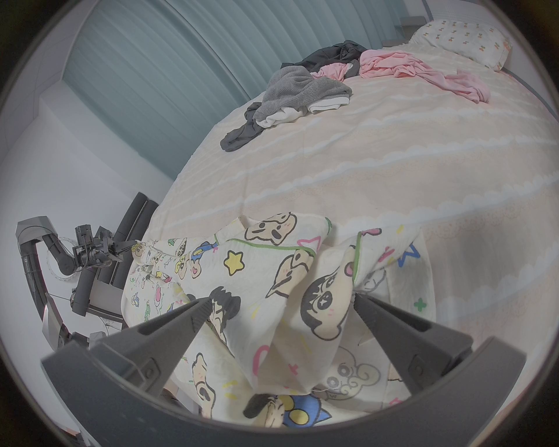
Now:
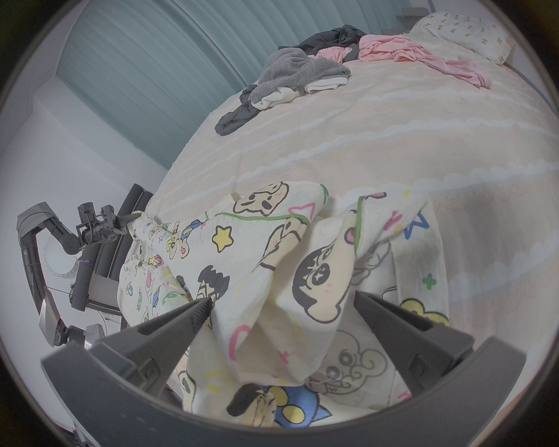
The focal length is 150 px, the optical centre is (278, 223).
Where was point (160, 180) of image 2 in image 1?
[165, 191]
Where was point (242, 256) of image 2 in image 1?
[254, 282]
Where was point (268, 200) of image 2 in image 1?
[277, 229]
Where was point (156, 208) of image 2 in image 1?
[162, 220]
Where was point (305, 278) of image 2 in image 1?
[311, 302]
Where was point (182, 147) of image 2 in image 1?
[186, 157]
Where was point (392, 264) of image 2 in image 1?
[387, 288]
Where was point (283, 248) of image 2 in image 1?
[295, 279]
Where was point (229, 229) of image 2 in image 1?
[240, 254]
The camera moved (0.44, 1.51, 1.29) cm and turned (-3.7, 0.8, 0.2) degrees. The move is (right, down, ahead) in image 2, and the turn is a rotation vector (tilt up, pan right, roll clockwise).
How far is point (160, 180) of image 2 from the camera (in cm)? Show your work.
In image 1: (165, 191)
Lens distortion: too large to triangulate
Estimated depth ≈ 179.7 cm
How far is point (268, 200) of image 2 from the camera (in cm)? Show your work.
In image 1: (277, 229)
Lens distortion: small
Without the rotation = (277, 229) rotated by (3.7, -0.8, -0.2) degrees = (275, 219)
Parallax in y = 219 − 200 = 19 px
Pixels from centre = 219 − 223 = -4 px
Depth = (focal length × move down − pixels from centre × move ahead) ÷ parallax = (150 × 1.51 − (-4) × 1.29) ÷ 19 = (226.5 − (-5.16)) ÷ 19 = 231.66 ÷ 19 = 12.2 cm
